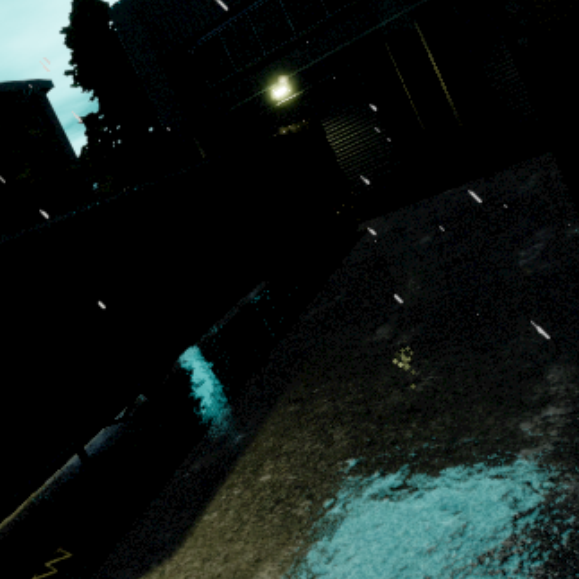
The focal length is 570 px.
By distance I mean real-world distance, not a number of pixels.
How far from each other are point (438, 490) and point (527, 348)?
7.41ft

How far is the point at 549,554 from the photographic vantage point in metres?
4.00

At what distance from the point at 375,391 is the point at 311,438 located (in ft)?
3.24

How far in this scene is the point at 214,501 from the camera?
6.41 m

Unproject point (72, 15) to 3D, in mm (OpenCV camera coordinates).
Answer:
(-8481, -10735, 20755)

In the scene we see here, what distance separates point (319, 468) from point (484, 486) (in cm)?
178

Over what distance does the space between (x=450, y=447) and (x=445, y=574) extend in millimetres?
1440

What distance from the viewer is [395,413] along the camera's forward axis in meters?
6.47

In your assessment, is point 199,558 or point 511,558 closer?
point 511,558

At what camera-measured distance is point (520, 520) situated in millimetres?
4359

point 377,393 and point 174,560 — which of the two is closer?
point 174,560

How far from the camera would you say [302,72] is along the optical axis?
1734 centimetres

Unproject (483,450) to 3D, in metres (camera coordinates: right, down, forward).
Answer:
(1.63, 1.34, 5.25)

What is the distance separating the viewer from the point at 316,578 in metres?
4.69

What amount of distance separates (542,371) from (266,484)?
3009mm

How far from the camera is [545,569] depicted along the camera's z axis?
3.91m

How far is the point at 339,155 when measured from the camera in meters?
18.3

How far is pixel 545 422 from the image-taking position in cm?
524

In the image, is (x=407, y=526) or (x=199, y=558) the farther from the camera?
(x=199, y=558)

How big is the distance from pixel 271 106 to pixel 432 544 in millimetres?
15695

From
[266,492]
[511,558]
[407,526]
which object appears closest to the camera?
[511,558]

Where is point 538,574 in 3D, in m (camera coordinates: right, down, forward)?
(1.52, 1.73, 3.90)

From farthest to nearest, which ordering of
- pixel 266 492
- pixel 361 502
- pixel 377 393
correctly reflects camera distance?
pixel 377 393 > pixel 266 492 > pixel 361 502
